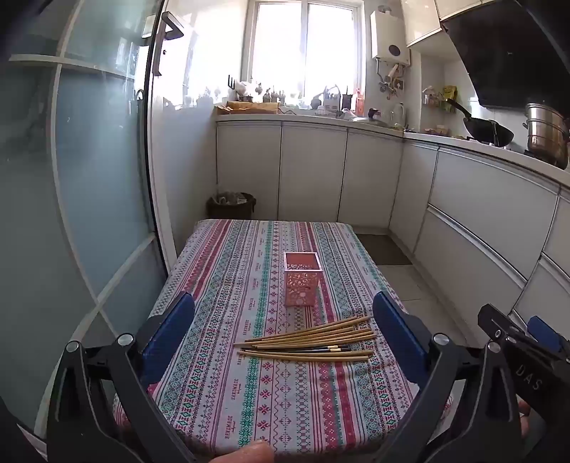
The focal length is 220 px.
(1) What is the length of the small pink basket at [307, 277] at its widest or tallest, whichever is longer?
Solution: 126 mm
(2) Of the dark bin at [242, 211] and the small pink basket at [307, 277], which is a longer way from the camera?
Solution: the dark bin
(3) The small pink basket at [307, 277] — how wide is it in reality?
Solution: 72 mm
